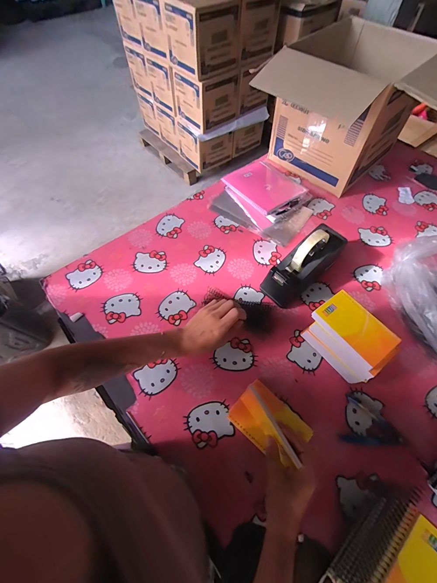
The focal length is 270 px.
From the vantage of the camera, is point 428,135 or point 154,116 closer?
point 428,135

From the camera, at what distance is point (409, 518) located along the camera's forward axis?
13.31 inches

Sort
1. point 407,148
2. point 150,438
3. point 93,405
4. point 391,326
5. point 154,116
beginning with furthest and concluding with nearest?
point 154,116
point 93,405
point 407,148
point 391,326
point 150,438

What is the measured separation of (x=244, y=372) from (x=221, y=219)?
434mm

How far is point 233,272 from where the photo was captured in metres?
0.69

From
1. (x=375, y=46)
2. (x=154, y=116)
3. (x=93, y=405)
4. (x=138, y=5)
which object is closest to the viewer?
(x=375, y=46)

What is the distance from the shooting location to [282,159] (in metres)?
0.89

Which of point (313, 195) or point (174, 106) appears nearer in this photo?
point (313, 195)

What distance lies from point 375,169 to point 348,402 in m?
0.77

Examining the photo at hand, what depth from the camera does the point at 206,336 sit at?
494 mm

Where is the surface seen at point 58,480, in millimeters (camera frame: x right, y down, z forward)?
(-125, 148, 215)

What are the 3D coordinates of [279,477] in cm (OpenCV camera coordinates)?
(9.0, 27.3, 40.2)

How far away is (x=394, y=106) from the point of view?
692 millimetres

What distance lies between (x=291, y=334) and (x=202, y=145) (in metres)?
1.92

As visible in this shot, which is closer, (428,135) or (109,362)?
(109,362)

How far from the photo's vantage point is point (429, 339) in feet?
1.79

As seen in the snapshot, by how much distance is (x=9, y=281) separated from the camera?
68.39 inches

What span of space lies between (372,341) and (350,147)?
20.95 inches

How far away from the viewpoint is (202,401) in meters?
0.53

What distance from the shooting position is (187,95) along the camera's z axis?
185.9 centimetres

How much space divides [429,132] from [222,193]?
1819mm

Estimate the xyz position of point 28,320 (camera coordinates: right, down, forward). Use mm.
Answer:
(-1124, 175, 1620)

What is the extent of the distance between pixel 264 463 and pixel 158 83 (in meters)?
2.42
